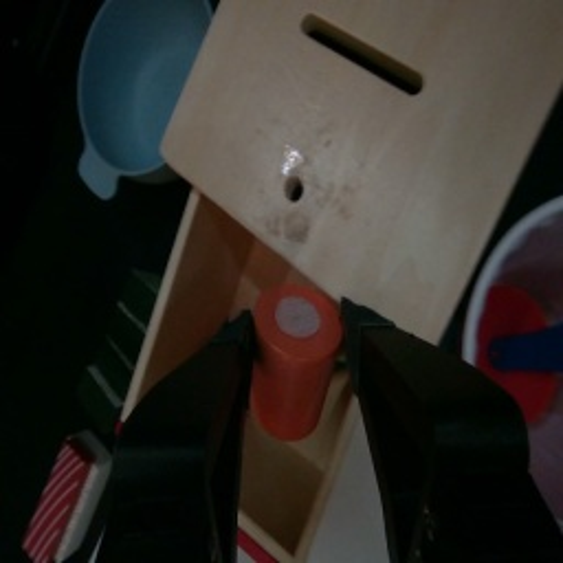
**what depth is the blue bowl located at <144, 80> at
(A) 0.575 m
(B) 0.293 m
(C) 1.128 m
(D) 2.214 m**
B

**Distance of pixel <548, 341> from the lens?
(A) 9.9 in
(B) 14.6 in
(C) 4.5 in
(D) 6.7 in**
D

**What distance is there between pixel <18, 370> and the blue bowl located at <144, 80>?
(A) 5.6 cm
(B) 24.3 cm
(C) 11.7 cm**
B

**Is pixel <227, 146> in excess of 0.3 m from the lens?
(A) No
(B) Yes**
A

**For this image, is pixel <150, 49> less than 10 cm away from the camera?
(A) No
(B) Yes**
A

